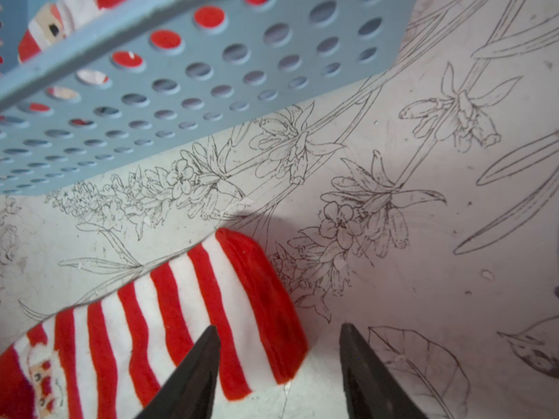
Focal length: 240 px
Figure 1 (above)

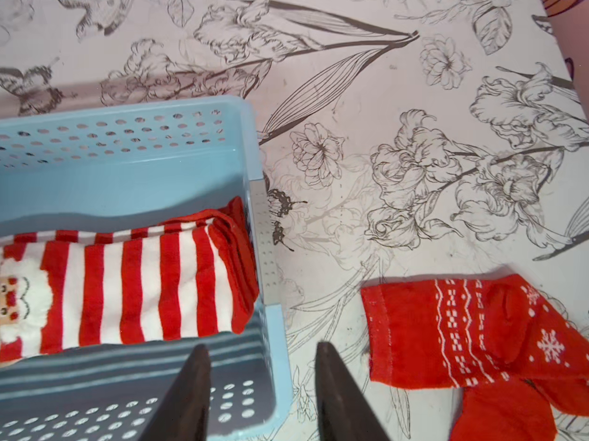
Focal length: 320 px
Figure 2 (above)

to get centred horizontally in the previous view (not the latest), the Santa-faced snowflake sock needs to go right.
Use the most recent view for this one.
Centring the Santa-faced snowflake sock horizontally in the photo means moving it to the right.
